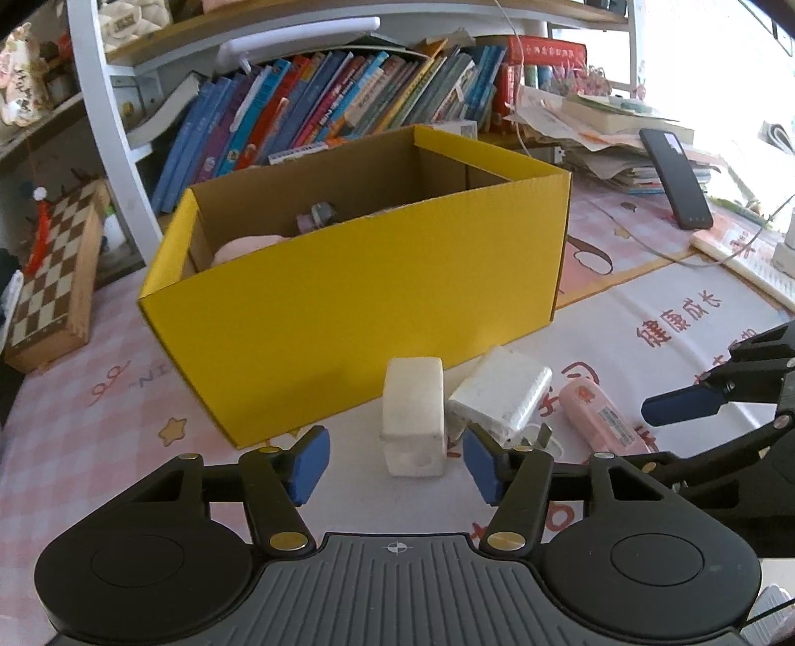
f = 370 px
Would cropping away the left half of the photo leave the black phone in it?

Yes

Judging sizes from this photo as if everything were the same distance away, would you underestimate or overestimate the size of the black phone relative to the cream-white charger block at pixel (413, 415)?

Underestimate

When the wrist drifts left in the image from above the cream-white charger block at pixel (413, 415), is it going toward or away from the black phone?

Away from

